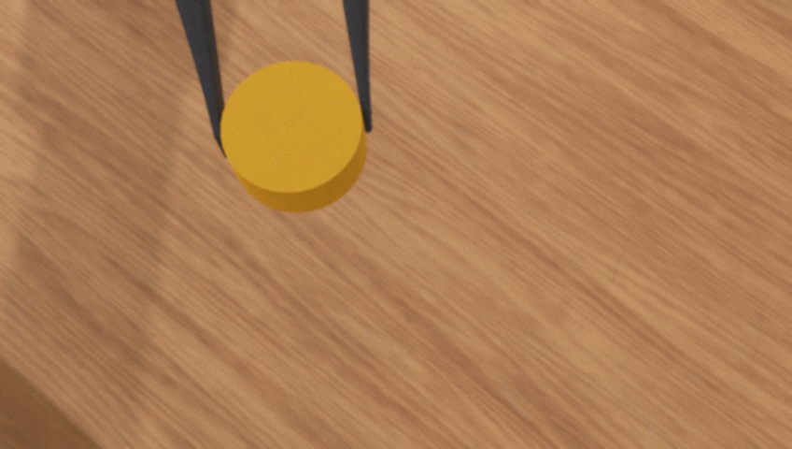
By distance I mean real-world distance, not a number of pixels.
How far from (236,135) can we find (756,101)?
0.366 metres

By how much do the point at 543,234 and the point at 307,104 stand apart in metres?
0.257

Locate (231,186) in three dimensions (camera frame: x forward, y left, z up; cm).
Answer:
(61.2, 8.9, 2.0)

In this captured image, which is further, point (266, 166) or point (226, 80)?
point (226, 80)

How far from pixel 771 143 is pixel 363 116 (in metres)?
0.330

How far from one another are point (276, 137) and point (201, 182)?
0.839 ft

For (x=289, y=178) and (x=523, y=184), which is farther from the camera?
(x=523, y=184)

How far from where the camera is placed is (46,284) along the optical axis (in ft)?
1.938

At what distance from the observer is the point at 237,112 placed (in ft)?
1.214

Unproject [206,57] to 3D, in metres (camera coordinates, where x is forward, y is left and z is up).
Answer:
(0.378, 0.063, 0.056)

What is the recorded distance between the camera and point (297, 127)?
14.45 inches

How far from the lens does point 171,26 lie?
65.3 centimetres

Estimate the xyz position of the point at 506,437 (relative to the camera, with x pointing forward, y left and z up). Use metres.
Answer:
(0.557, -0.054, -0.104)

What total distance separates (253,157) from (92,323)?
25.4 cm

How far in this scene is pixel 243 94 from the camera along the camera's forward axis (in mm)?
372

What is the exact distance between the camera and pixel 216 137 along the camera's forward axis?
1.213 ft

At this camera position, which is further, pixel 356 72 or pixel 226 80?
pixel 226 80

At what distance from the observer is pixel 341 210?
60.6 cm

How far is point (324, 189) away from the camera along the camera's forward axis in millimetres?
365

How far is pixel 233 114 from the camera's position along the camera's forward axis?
0.370m

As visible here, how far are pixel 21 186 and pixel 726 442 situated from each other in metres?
0.390
